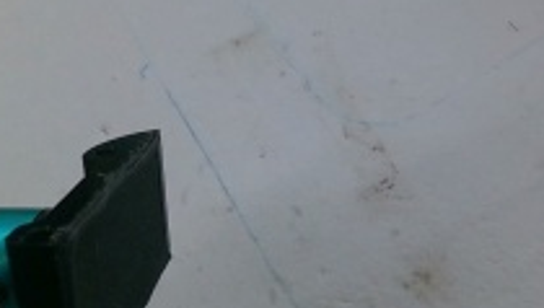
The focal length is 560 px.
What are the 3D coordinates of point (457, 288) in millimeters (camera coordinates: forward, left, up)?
(198, -66, -48)

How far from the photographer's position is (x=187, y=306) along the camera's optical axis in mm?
215

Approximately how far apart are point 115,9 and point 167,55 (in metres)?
0.048

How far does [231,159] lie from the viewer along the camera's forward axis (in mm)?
241

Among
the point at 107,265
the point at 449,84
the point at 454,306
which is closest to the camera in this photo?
the point at 107,265

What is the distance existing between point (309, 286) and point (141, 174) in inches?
5.08

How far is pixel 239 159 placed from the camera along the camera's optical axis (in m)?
0.241

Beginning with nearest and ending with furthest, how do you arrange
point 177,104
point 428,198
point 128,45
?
point 428,198 → point 177,104 → point 128,45

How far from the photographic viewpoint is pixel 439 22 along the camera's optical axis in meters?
0.256

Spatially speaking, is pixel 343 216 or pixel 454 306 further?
pixel 343 216

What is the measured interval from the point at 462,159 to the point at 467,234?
0.032 meters

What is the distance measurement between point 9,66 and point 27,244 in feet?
0.820

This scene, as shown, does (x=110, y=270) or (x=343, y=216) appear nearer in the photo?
(x=110, y=270)

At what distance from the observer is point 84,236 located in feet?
0.245

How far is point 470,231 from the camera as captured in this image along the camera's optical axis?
0.207m

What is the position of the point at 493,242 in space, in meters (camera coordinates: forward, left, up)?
(0.203, -0.082, -0.032)

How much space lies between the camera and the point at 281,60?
0.262 meters

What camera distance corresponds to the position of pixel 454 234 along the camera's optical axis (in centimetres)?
20.8

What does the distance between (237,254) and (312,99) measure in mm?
76

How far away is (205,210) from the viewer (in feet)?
0.762

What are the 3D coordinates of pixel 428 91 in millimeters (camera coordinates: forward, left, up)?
(239, -68, 27)

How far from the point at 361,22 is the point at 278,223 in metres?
0.107

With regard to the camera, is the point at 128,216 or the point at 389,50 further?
the point at 389,50
